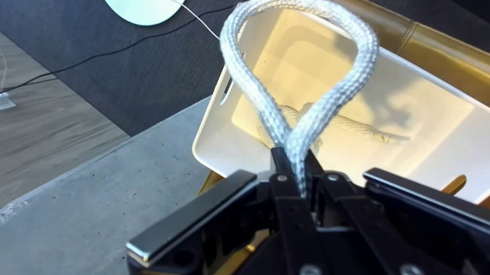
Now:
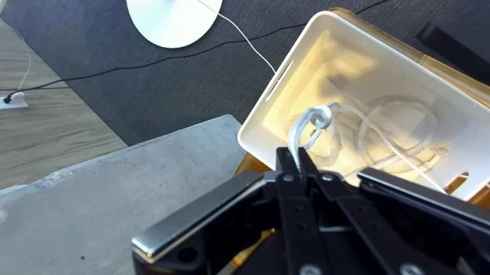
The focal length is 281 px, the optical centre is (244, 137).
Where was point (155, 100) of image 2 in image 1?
[143, 83]
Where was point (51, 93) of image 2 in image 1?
[39, 87]
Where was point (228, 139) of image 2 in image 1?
hidden
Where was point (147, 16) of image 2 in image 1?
out of view
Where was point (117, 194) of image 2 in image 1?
[82, 217]
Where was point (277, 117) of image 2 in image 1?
[246, 112]
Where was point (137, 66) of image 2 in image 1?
[118, 49]
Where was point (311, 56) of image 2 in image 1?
[274, 39]
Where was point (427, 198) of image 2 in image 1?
on the gripper
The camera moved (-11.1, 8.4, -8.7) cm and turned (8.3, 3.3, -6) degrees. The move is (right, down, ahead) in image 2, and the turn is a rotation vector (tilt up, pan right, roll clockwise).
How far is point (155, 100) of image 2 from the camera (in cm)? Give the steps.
Same point in image 1: (143, 83)
Lens distortion: small
Corrected for the turn = (143, 83) rotated by (-8.3, -3.3, 6) degrees = (131, 113)
Parallax in x = 131 - 155 = -24 px
Pixels from centre = 131 - 244 = -113 px
Depth = (focal length * move right - pixels from centre * move ahead) / parallax = (281 * (-11.1) - (-113) * (-8.7)) / (-24) = (-3119.1 - 983.1) / (-24) = -4102.2 / (-24) = 170.9 cm
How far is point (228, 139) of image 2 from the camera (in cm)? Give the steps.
Same point in image 1: hidden, so can't triangulate
Depth ~ 125.6 cm
